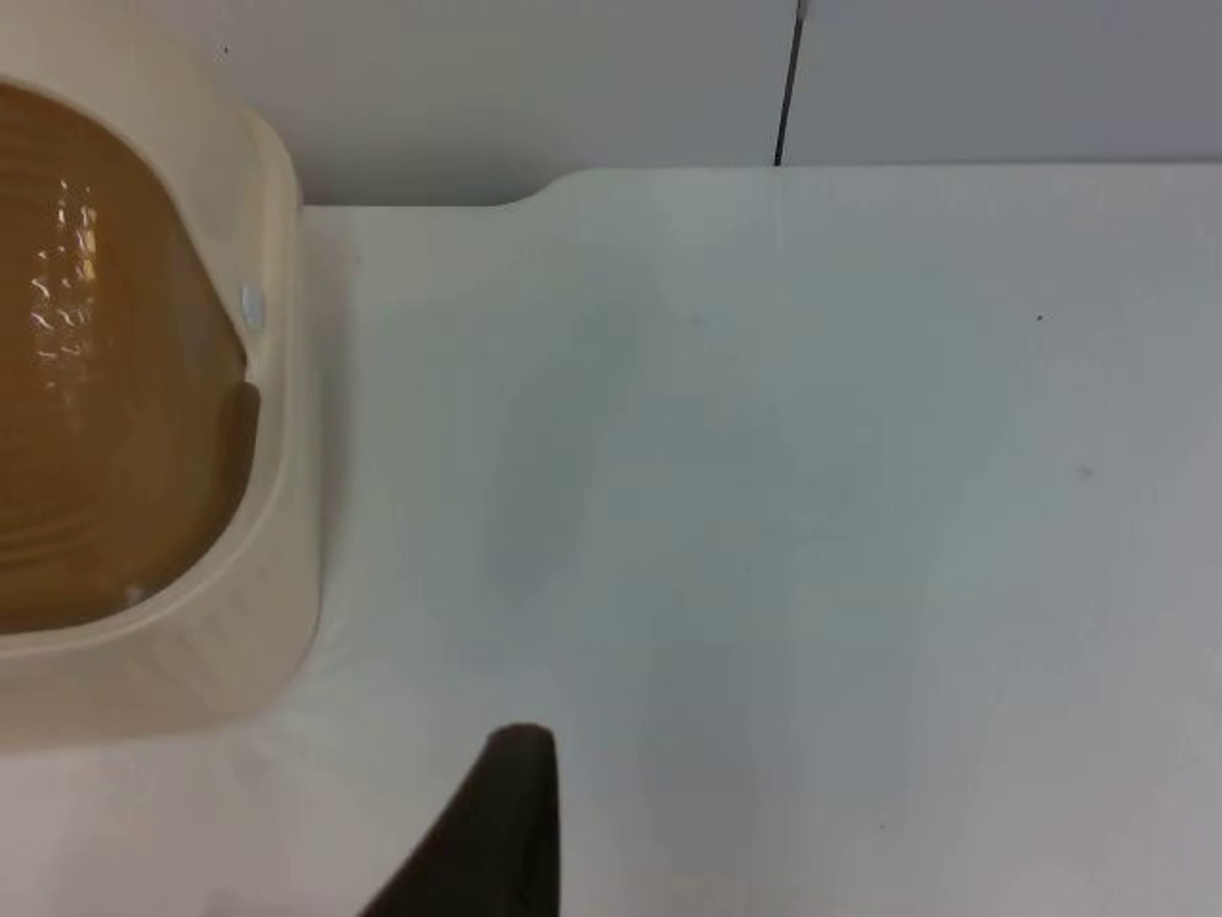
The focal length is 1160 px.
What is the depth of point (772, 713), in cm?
50.4
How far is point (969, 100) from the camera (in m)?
0.639
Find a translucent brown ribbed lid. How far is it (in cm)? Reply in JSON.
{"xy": [128, 409], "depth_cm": 36.2}
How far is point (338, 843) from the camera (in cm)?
47.8
